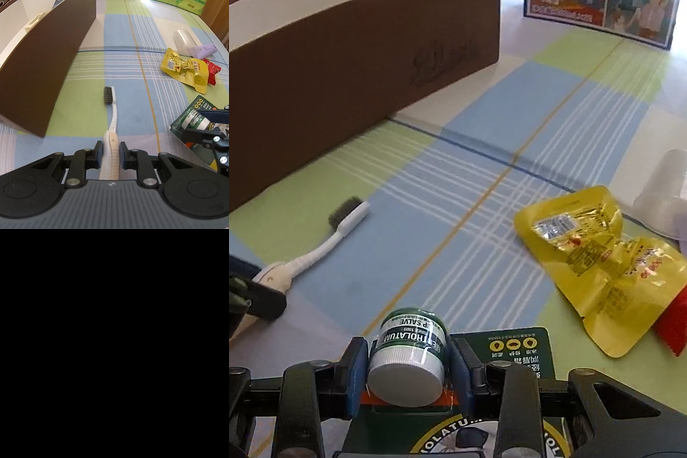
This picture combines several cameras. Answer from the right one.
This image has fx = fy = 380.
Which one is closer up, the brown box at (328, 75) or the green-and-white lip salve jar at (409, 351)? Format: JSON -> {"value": "green-and-white lip salve jar"}
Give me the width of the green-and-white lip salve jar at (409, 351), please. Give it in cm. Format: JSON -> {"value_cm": 2.4}
